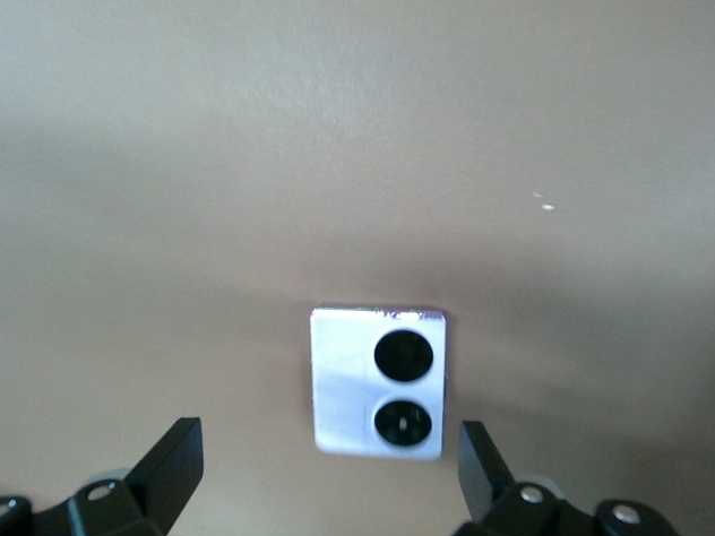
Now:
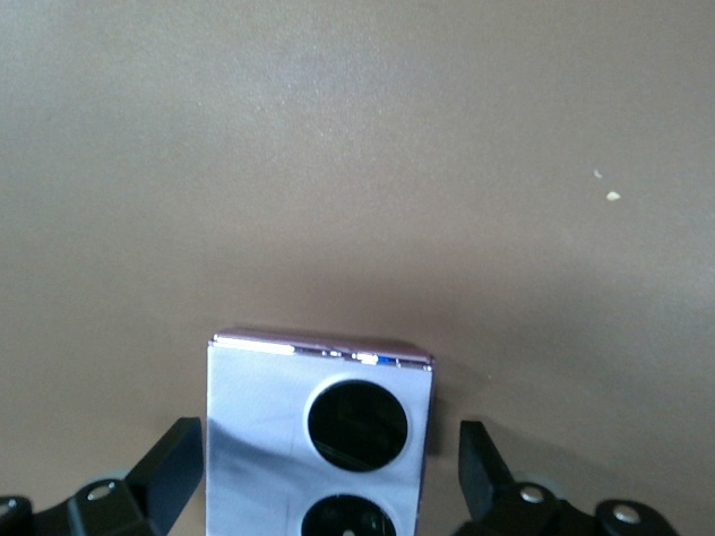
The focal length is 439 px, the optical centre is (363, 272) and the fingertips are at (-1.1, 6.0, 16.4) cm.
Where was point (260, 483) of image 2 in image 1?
[347, 396]
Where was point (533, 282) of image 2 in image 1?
[504, 262]
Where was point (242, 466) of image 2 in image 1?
[335, 386]
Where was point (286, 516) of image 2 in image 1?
[364, 414]
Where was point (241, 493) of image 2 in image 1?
[336, 403]
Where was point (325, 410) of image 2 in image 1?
[384, 348]
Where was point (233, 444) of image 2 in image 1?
[329, 374]
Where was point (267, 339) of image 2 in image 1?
[346, 309]
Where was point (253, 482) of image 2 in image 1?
[343, 396]
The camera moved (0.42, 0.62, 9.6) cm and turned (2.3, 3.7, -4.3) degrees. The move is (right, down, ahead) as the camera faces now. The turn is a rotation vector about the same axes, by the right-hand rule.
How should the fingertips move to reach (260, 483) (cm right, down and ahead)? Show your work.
Match in image 1: (347, 396)
Lens distortion: small
With the camera's turn undone = (347, 396) rotated by (-2.3, -3.7, 4.3) degrees = (308, 413)
Shift in y = 413 - 483 = -70 px
Pixels from centre = 413 - 272 = 141 px
Depth = (focal length * move down - pixels from centre * move ahead) / shift = (439 * 0.62 - 141 * 9.6) / (-70) = (272.18 - 1353.6) / (-70) = -1081.42 / (-70) = 15.4 cm
Right of the camera = (x - centre x) * depth / focal length = (260 - 363) * 15.4 / 439 = -3.6 cm
Down from the camera = (y - centre y) * depth / focal length = (483 - 272) * 15.4 / 439 = 7.4 cm
From the fingertips = (right, down, depth) - fingertips = (-3.6, 7.4, 15.4) - (-1.1, 6.0, 16.4) = (-2.5, 1.4, -1.0) cm
Between the fingers? maybe
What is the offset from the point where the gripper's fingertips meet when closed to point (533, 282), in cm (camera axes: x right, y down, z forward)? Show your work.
Match in image 1: (504, 262)
Lens distortion: small
With the camera's turn undone = (504, 262) rotated by (-2.3, -3.7, 4.3) degrees = (473, 289)
Shift in x = 473 - 533 = -60 px
Pixels from centre = 473 - 363 = 110 px
Depth = (focal length * move right - pixels from centre * move ahead) / shift = (439 * 0.42 - 110 * 9.6) / (-60) = (184.38 - 1056) / (-60) = -871.62 / (-60) = 14.5 cm
Right of the camera = (x - centre x) * depth / focal length = (533 - 363) * 14.5 / 439 = 5.6 cm
Down from the camera = (y - centre y) * depth / focal length = (282 - 272) * 14.5 / 439 = 0.3 cm
From the fingertips = (right, down, depth) - fingertips = (5.6, 0.3, 14.5) - (-1.1, 6.0, 16.4) = (6.7, -5.7, -1.9) cm
Between the fingers? no
